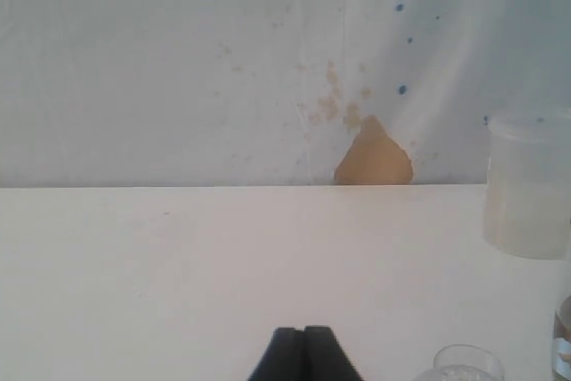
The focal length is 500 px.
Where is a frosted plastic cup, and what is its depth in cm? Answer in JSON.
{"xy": [541, 147], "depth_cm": 46.7}
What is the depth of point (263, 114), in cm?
67.3
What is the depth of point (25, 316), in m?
0.467
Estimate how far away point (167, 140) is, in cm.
70.3
